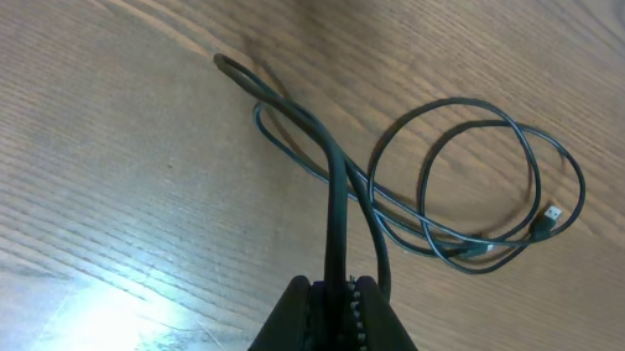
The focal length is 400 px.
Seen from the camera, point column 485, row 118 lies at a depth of 36.7 centimetres.
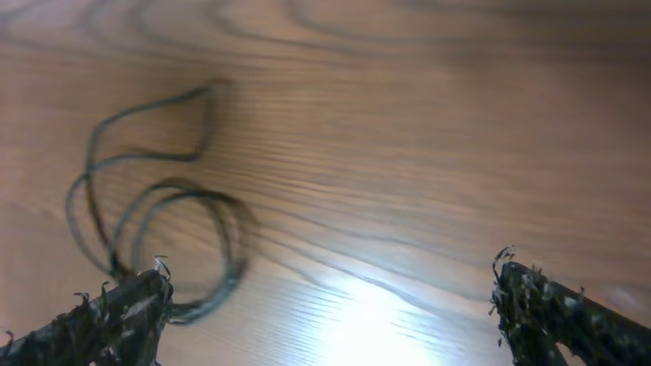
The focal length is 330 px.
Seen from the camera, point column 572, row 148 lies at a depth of 21.7 centimetres.
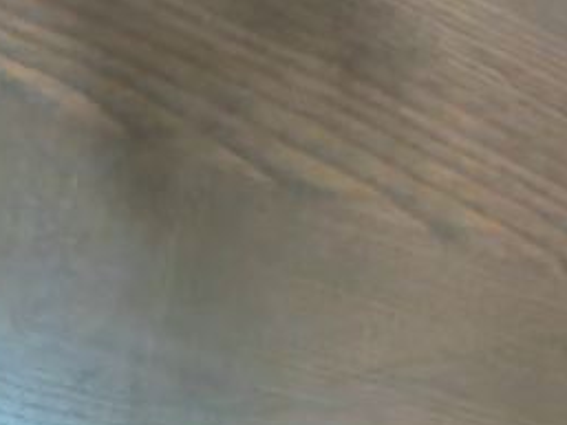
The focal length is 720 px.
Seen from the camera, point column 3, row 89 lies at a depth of 32.4 centimetres.
